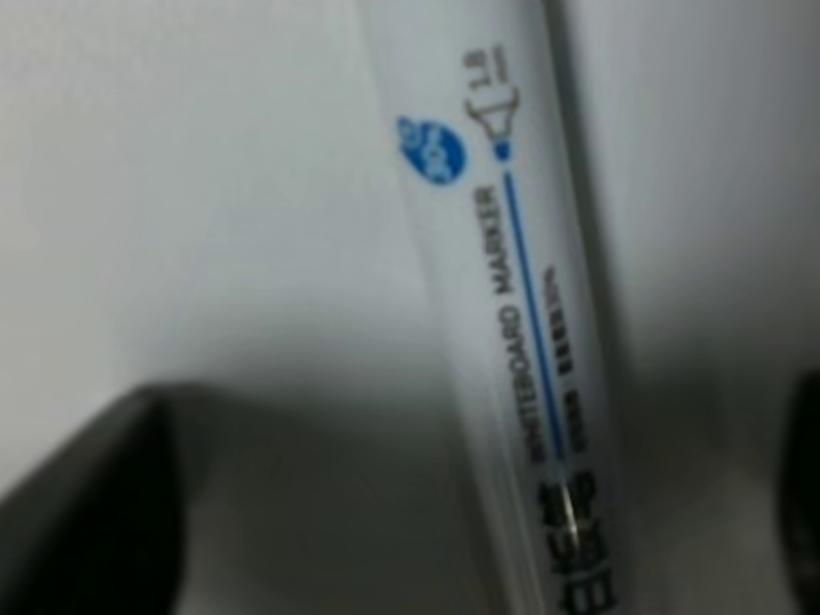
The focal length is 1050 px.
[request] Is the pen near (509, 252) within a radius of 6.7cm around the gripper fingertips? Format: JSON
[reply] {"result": true}
